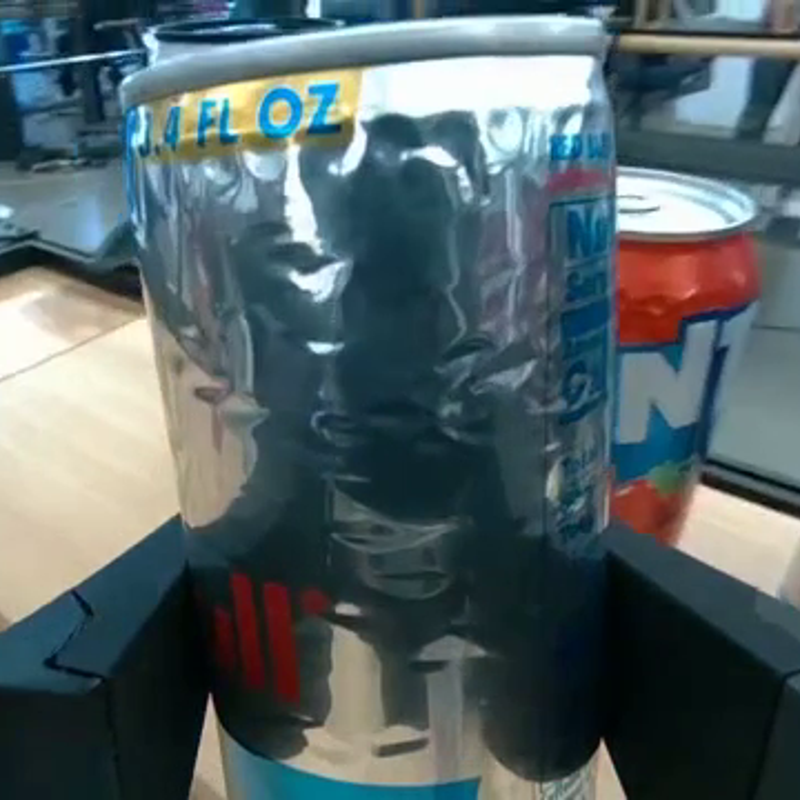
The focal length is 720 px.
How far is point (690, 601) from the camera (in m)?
0.072
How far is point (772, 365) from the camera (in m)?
2.231
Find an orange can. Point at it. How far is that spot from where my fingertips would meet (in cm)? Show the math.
Where the fingertips would meet: pixel (402, 526), depth ≈ 10.9 cm
Orange can: pixel (687, 270), depth ≈ 16.8 cm
Ahead = object depth - fingertip depth = 16.8 - 10.9 = 5.9 cm
Right of the fingertips ≈ 7.3 cm
Down from the fingertips ≈ -5.0 cm
Distance = √(ahead² + right² + down²) = √(5.9² + 7.3² + (-5.0)²) = 10.6 cm
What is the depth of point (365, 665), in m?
0.072
